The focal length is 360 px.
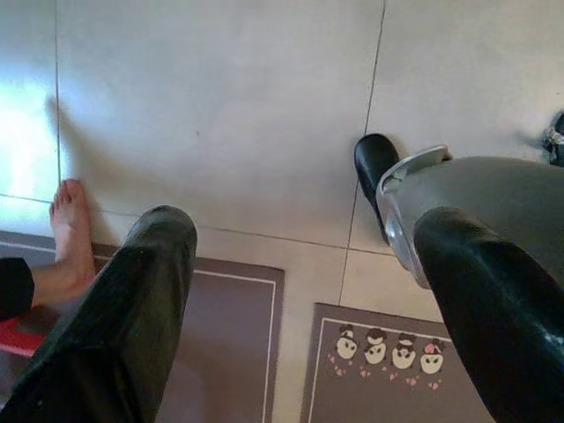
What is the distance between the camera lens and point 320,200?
2.030 feet

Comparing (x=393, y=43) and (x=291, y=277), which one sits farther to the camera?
(x=291, y=277)

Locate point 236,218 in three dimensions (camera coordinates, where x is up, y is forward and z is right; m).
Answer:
(-0.016, 0.647, -0.084)

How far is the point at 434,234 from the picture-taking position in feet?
0.303

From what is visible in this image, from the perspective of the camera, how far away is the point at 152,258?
71 mm

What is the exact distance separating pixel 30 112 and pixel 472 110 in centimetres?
76.9

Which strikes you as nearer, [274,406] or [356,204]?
[356,204]

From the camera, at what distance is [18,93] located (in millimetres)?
666

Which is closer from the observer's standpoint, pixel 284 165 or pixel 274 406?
pixel 284 165

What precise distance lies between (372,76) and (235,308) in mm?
476

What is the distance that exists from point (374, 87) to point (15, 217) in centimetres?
72.9

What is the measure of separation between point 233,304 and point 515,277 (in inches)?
25.91

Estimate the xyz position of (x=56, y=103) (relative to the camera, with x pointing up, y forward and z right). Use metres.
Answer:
(0.194, 0.655, -0.413)

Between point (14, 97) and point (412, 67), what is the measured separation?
2.326ft

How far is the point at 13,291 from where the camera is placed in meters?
0.523

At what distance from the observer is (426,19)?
53.9 cm

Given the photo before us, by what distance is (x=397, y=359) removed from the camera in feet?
2.160

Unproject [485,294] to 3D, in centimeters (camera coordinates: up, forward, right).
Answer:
(-1.6, 6.9, 3.9)

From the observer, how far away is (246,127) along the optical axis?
0.607m

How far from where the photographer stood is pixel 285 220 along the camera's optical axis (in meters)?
0.636

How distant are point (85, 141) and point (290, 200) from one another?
15.38 inches
